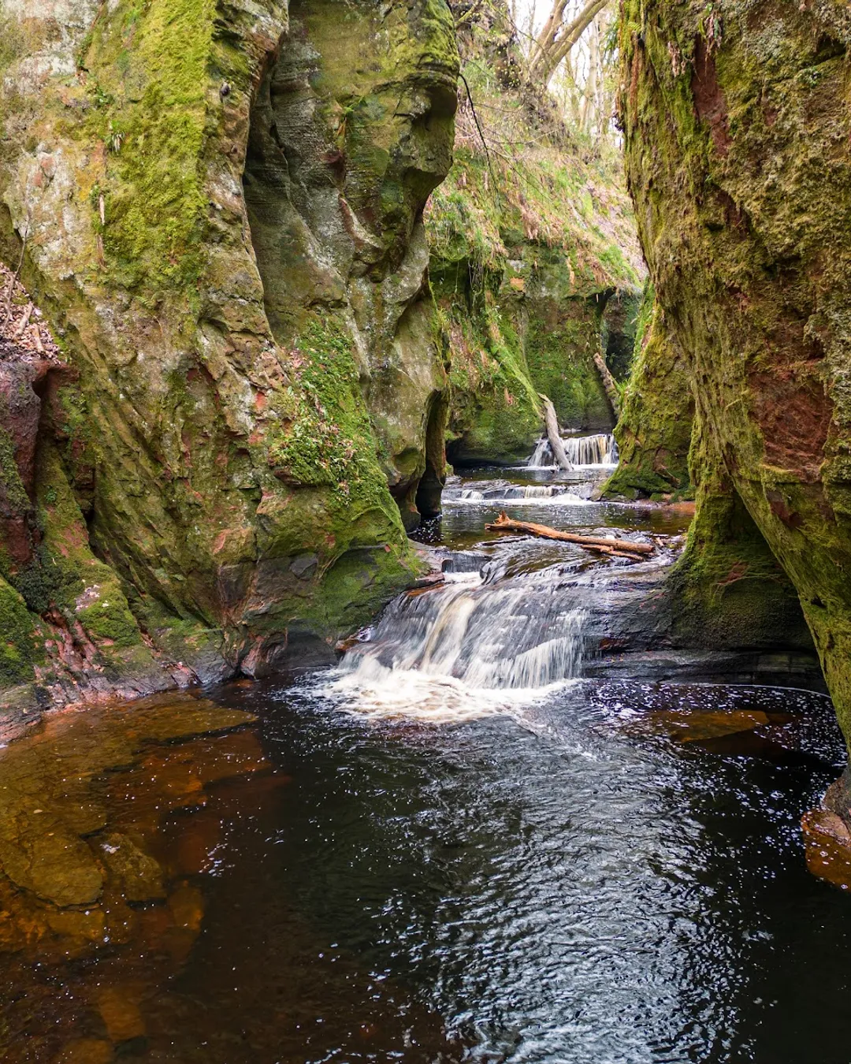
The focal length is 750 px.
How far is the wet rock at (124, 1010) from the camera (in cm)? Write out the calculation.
Edges: (114, 986), (127, 1040)
Physical span ≈ 22.9 cm
Span in pixels = √((127 − 114)² + (1040 − 986)²) = 56 px
Distance from the camera = focal length × physical span ÷ span in pixels = 750 × 22.9 ÷ 56 = 306.7 cm
